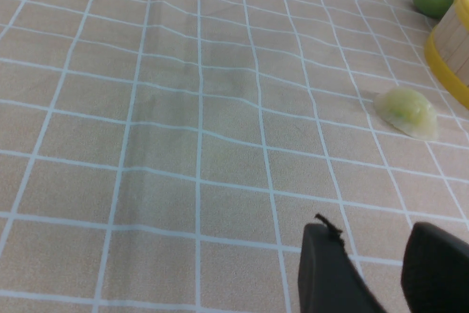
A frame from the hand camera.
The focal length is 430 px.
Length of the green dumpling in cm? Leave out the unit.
5.5
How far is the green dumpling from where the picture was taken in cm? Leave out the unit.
35.2
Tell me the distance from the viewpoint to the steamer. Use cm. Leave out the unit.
40.6
